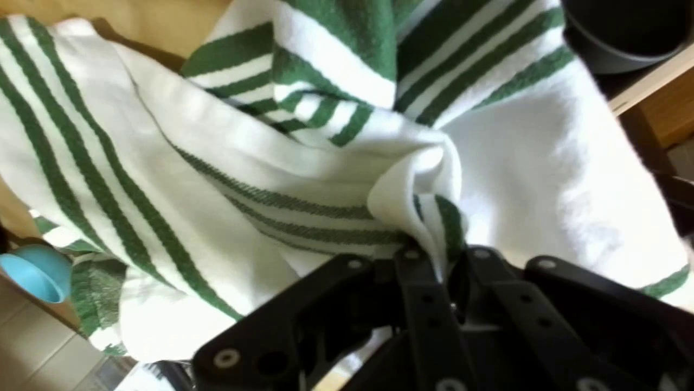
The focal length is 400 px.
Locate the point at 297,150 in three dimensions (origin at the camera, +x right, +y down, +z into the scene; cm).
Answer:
(-2.3, -2.0, 17.3)

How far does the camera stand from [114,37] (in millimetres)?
212

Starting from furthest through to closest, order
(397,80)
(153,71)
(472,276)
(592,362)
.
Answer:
(153,71)
(397,80)
(472,276)
(592,362)

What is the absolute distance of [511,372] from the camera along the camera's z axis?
3.26 inches

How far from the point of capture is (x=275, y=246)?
0.582ft

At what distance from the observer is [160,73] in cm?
19.3

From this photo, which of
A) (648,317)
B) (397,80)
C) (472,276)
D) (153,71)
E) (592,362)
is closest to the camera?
(592,362)

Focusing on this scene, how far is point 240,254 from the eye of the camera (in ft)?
0.585

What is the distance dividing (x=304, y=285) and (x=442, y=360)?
0.047m

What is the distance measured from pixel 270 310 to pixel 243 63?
0.390ft

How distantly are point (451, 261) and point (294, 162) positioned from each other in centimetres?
7.9

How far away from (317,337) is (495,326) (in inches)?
1.76

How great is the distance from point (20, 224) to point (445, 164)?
447 millimetres

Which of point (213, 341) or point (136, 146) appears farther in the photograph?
point (136, 146)

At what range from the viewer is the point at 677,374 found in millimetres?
88

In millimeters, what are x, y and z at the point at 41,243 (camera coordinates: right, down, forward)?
(-319, 48, 412)

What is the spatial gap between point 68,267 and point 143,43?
0.321 metres

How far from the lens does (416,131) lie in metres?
0.152

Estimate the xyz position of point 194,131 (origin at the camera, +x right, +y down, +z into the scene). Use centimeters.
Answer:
(-7.4, -3.1, 18.9)

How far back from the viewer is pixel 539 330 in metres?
0.086

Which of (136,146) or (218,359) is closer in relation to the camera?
(218,359)

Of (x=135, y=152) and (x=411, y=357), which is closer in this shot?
(x=411, y=357)

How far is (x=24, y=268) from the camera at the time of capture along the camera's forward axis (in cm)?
40.8
